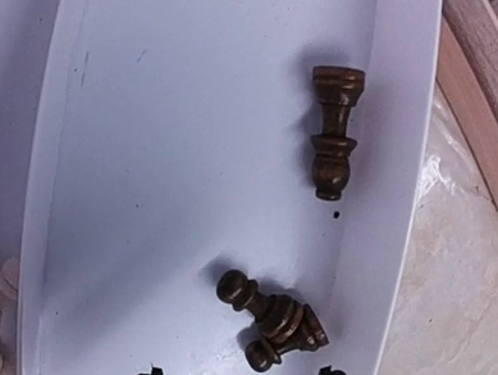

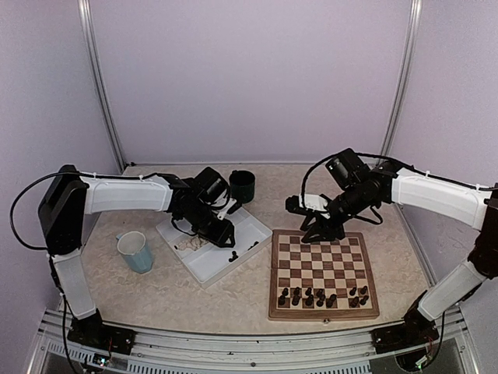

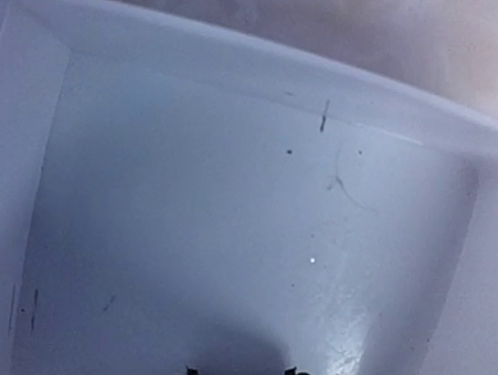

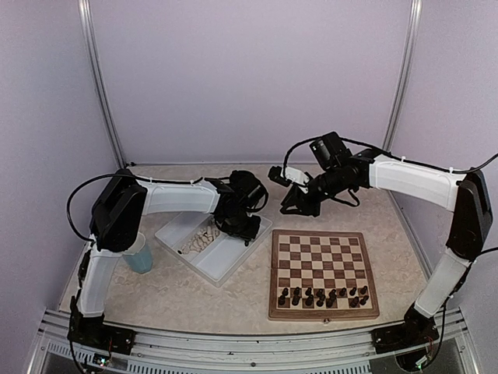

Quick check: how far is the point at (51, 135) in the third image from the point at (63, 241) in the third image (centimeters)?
Around 2.3 cm.
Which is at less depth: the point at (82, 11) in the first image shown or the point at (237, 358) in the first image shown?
Looks like the point at (82, 11) in the first image shown.
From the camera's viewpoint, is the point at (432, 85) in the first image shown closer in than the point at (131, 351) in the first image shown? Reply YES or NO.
YES
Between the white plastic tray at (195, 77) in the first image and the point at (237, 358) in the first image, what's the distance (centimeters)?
~9.6 cm
